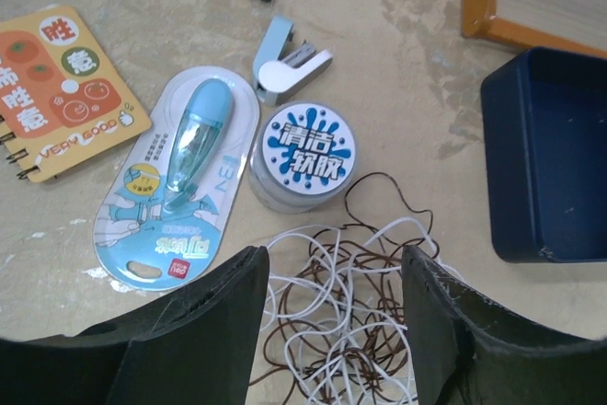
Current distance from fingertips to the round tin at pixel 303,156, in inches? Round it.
I estimate 4 inches.

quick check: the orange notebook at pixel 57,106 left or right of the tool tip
My answer: left.

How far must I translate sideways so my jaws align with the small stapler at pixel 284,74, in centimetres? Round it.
Should be 4 centimetres left.

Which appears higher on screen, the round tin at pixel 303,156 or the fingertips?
In the image, the round tin at pixel 303,156 appears higher than the fingertips.

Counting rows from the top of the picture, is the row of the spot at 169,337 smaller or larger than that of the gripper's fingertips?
The row number is larger for the spot at 169,337.

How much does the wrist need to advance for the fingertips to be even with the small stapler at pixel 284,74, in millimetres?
179 millimetres or so.

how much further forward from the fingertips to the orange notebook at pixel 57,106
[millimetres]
That'd be 131 millimetres.

